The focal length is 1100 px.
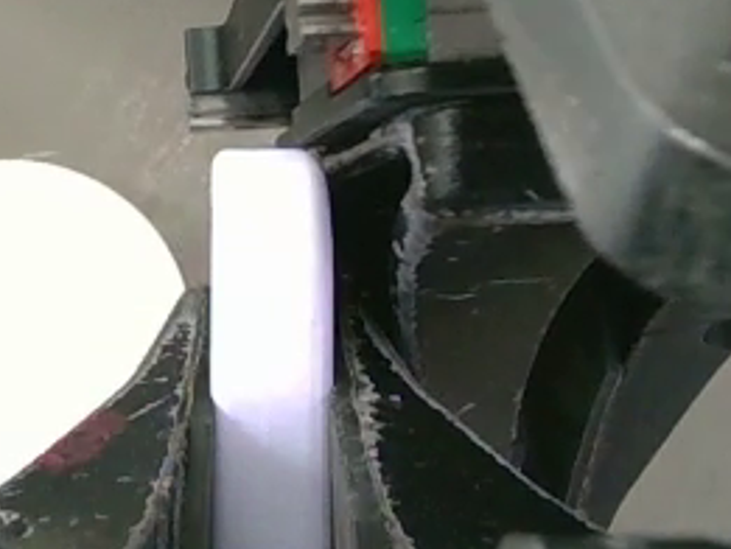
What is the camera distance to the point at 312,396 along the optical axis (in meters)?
0.106

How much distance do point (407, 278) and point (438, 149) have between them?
0.018 meters

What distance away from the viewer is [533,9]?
5.9cm

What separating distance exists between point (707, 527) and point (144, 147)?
241 millimetres

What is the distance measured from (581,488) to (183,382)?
0.231 feet

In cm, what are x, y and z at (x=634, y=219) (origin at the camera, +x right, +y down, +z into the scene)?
(1.2, -0.3, 5.2)

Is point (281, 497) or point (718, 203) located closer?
point (718, 203)

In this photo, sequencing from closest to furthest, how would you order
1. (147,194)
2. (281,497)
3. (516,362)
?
(281,497), (516,362), (147,194)

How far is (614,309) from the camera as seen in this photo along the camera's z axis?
0.450ft

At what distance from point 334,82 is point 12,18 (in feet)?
1.161

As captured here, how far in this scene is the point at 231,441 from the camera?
0.101 meters

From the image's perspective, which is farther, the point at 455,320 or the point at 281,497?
the point at 455,320

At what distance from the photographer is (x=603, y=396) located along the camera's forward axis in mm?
144

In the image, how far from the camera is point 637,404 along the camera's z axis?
146 millimetres

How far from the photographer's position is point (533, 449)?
0.165m

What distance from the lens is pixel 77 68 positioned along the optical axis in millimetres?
416

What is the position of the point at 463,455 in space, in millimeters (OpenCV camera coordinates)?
(8, 15, 95)

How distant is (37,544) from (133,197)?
0.336 meters

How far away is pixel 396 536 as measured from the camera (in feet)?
0.252

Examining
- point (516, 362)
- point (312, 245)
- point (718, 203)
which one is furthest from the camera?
point (516, 362)

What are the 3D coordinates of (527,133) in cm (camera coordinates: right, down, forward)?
(1.4, -1.2, 9.4)

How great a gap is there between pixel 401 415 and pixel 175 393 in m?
0.022

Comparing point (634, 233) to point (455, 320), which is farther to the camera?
point (455, 320)
